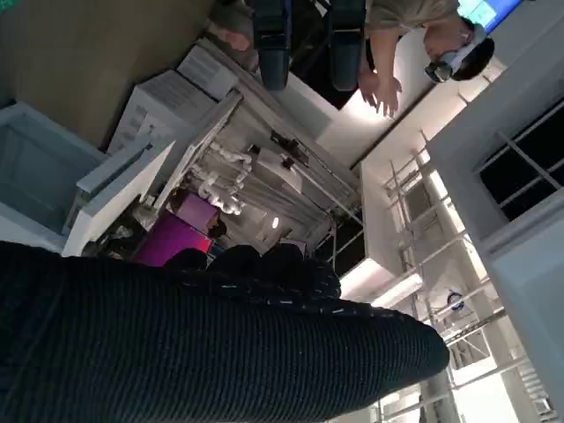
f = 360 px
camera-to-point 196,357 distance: 65 mm
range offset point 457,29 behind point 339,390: 938 mm
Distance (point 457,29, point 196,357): 1216 mm
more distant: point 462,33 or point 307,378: point 462,33
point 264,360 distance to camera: 70 mm
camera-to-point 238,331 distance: 70 mm
